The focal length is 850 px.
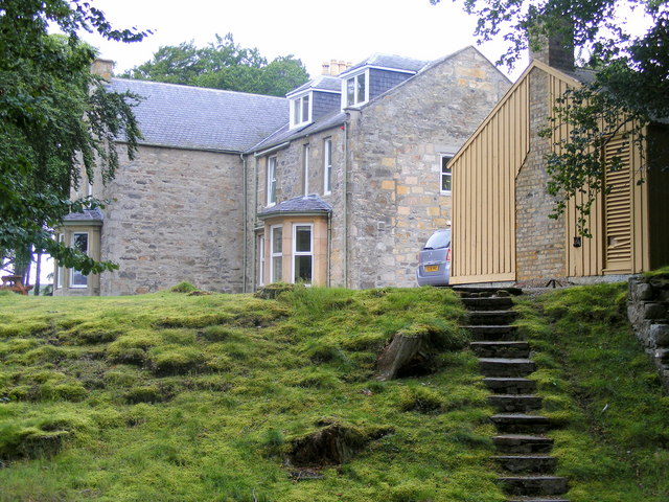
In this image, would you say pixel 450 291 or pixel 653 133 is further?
pixel 653 133

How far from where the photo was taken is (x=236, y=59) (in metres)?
58.6

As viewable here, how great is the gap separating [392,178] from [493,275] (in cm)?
886

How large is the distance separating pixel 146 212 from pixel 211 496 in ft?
81.7

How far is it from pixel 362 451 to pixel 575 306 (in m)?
5.26

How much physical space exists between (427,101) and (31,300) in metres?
15.8

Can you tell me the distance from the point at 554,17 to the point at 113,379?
10.2 m

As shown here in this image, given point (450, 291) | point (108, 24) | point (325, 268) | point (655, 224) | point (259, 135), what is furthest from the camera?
point (259, 135)

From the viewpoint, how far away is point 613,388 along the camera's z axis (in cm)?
1077

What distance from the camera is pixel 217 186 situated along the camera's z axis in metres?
34.2

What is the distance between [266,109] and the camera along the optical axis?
125ft

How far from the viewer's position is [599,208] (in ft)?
57.5

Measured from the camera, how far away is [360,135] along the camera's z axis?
2794cm

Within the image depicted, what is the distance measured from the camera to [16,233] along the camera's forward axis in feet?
29.8

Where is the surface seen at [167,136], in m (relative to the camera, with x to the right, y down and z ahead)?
(-6.58, -4.52, 33.53)

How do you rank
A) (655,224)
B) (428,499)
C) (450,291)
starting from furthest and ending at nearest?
(655,224)
(450,291)
(428,499)

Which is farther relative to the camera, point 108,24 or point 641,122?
point 641,122

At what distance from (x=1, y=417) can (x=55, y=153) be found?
8065mm

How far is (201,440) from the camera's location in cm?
984

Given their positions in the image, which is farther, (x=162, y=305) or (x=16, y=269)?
(x=16, y=269)

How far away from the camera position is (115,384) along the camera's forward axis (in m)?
11.5

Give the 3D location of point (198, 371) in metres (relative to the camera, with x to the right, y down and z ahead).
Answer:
(-1.92, 1.70, 11.94)

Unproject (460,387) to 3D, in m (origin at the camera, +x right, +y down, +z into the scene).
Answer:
(1.63, 1.77, 11.02)
